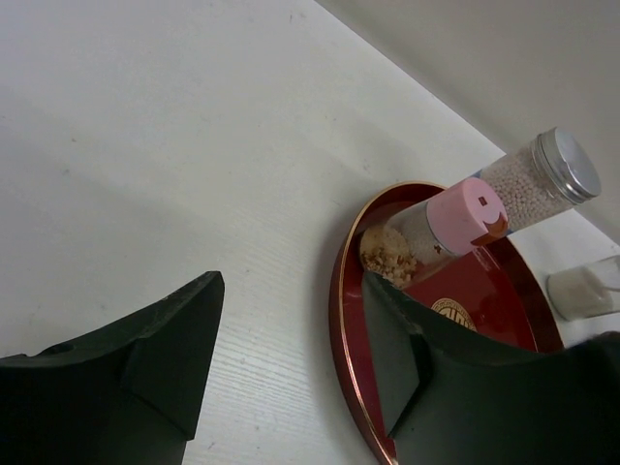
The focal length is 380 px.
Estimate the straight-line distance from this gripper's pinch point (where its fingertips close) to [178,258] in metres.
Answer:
0.125

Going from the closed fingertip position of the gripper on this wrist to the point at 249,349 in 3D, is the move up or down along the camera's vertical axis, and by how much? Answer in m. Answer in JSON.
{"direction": "down", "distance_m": 0.057}

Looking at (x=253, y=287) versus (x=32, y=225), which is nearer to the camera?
(x=32, y=225)

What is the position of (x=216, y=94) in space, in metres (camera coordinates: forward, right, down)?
(0.319, -0.073, -0.122)

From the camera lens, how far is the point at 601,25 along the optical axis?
1.440 feet

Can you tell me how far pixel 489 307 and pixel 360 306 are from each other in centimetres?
18.1

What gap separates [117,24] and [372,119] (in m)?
0.263

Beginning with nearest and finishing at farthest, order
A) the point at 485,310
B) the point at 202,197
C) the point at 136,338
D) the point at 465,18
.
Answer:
1. the point at 136,338
2. the point at 202,197
3. the point at 485,310
4. the point at 465,18

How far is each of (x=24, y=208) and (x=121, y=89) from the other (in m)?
0.114

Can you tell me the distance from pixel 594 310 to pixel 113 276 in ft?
1.725

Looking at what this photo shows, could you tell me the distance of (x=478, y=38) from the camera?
1.582 ft

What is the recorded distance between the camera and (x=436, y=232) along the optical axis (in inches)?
10.45

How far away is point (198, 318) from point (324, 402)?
17.6 cm

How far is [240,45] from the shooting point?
0.360m

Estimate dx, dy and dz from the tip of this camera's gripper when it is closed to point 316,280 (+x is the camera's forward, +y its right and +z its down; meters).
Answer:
(0.149, 0.015, 0.017)

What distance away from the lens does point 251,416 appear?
23.3cm

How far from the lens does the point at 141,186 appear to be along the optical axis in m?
0.253

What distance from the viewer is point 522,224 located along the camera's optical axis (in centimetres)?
29.3

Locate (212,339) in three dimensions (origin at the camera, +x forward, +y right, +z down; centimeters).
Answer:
(13.7, -3.3, 3.7)

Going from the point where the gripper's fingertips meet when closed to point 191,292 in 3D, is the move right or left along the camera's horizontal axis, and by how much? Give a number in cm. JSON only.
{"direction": "left", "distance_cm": 3.0}

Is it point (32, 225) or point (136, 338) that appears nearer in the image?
point (136, 338)

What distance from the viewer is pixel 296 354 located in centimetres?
26.6

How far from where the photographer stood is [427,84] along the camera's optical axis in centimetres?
53.8

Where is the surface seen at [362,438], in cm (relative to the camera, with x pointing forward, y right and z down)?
(26.7, 4.3, 14.2)

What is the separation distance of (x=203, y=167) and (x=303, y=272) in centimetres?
11.1

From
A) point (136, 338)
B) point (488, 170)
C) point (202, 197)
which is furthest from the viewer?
point (488, 170)

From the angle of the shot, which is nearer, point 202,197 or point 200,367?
point 200,367
